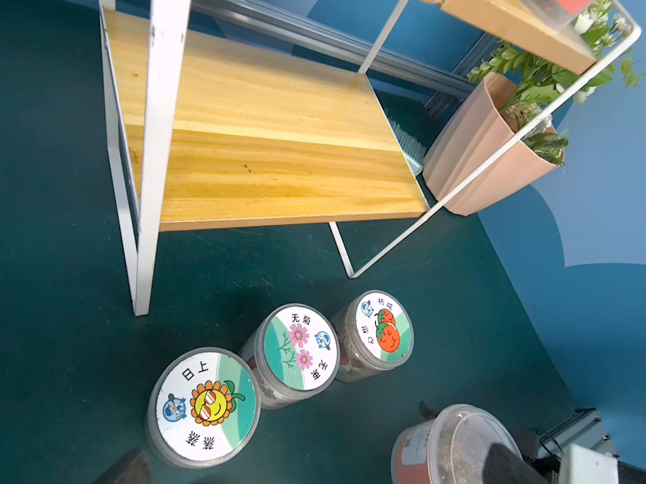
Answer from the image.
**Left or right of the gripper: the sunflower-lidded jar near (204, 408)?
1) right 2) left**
2

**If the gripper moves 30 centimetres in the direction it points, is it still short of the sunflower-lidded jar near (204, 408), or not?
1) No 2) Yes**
1

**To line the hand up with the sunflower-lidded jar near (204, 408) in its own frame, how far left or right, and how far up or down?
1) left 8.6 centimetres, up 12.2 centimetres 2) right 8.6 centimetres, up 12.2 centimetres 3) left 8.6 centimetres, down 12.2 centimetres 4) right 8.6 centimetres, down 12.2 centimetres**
3

